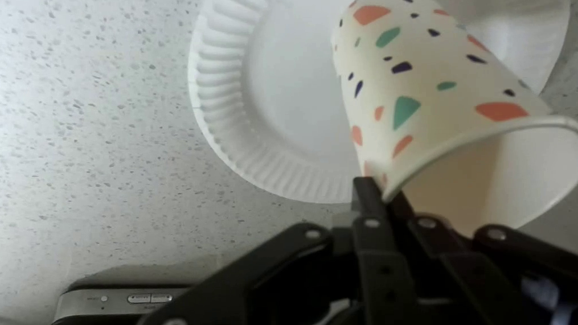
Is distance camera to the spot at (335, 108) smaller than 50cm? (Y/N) Y.
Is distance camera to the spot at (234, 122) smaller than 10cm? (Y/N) N.
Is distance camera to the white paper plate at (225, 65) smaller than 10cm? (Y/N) N.
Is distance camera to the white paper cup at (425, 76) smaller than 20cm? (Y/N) Y.
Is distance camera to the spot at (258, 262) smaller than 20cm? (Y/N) Y.
